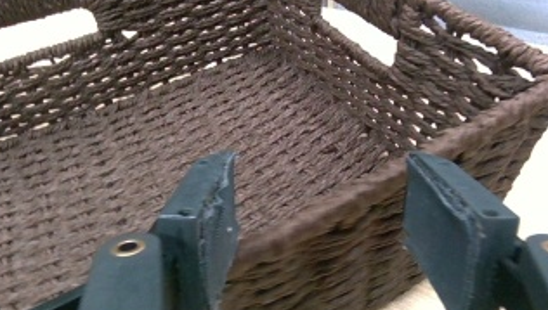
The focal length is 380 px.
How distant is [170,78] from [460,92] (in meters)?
0.239

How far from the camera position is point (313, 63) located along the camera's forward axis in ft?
1.065

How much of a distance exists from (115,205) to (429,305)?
0.681ft

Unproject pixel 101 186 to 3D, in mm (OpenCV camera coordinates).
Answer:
(-122, 22, 271)

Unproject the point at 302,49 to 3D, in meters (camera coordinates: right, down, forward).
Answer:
(0.025, -0.093, 0.331)

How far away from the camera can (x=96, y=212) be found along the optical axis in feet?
0.842

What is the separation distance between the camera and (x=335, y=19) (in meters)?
0.408

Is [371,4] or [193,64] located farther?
[193,64]

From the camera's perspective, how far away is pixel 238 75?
343mm

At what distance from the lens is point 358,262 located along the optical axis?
16.0 cm

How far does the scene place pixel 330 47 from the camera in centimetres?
30.0

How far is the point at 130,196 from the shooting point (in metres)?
0.263

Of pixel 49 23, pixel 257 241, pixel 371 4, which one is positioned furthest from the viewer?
pixel 49 23

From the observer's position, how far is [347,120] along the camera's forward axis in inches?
11.69

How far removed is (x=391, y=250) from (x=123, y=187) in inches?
7.42

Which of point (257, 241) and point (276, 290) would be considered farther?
point (276, 290)

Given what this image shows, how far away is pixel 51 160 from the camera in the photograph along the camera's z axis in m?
0.290

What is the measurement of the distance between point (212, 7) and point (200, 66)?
53 mm

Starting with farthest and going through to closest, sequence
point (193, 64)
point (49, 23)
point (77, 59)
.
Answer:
point (49, 23)
point (193, 64)
point (77, 59)

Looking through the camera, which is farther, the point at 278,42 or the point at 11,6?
the point at 278,42

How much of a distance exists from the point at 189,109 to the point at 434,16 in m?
0.197

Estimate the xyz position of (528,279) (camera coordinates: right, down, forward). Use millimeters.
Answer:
(42, 21, 60)

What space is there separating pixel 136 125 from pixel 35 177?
3.13 inches
